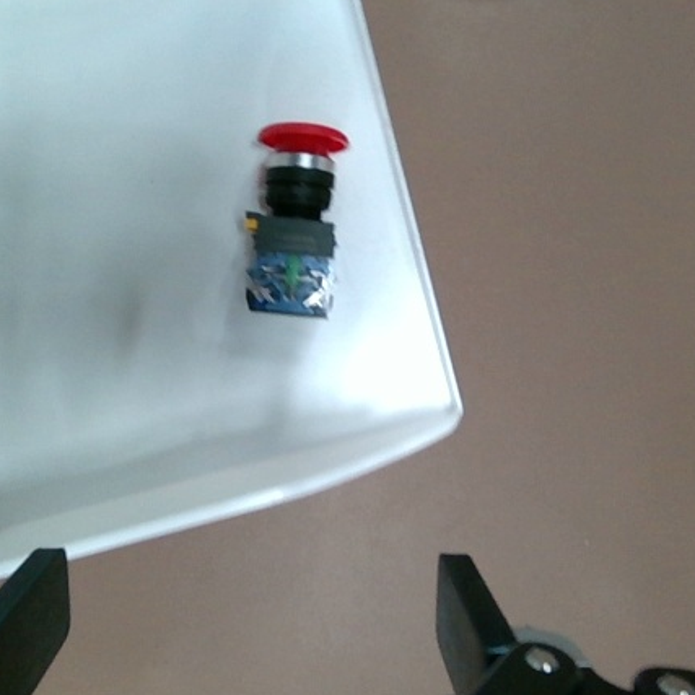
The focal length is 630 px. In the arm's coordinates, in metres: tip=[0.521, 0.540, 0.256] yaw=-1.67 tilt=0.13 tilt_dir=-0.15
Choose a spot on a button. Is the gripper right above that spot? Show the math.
Button: pixel (298, 238)
Going straight down, the gripper lands at: (272, 474)
Error right in the picture ≈ 0.013 m
Error up in the picture ≈ 0.102 m
Picture right, in the arm's axes = (cos(yaw), sin(yaw)) = (cos(-1.67), sin(-1.67)) = (-0.099, -0.995)
Picture up, in the arm's axes = (-sin(yaw), cos(yaw)) = (0.995, -0.099)
Move = error right × picture right + error up × picture up = 0.013 × (-0.099, -0.995) + 0.102 × (0.995, -0.099) = (0.100, -0.023) m
Goal = tip + move = (0.521, 0.540) + (0.100, -0.023) = (0.621, 0.517) m
Length of the move = √(0.100² + (-0.023)²) = 0.103 m
Lined up (within 0.02 m)? 0.103 ≥ 0.02, so no
